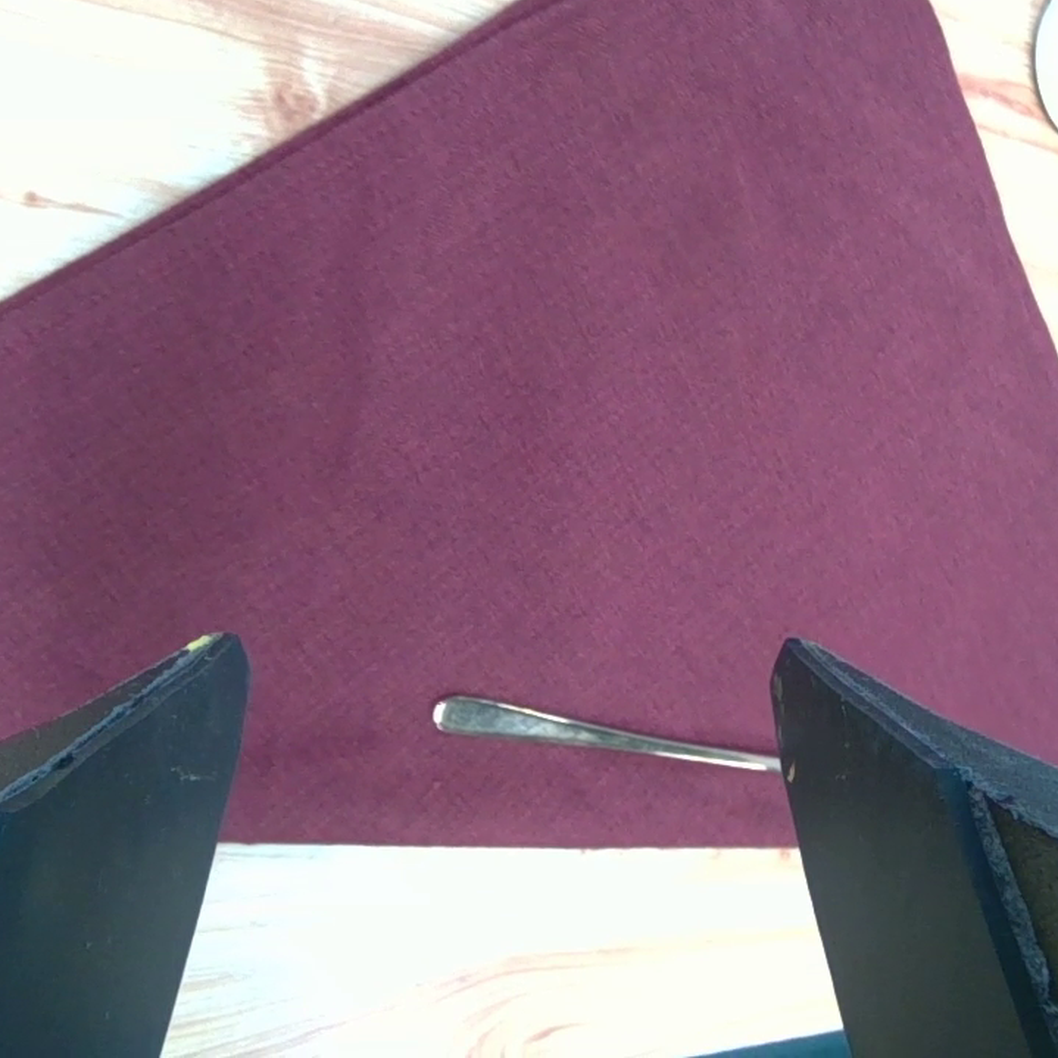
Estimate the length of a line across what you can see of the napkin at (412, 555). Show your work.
Physical size ≈ 22.2 cm
Edge pixels: (412, 69), (412, 843)
Size in pixels = 843 - 69 = 774 px
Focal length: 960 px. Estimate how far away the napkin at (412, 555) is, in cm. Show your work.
Depth = focal length · physical size / size in pixels = 960 · 22.2 / 774 = 27.5 cm
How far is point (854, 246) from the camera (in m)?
0.333
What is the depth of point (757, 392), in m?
0.321
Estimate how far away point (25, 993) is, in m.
0.082
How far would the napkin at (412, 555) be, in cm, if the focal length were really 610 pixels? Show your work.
Depth = focal length · physical size / size in pixels = 610 · 22.2 / 774 = 17.5 cm
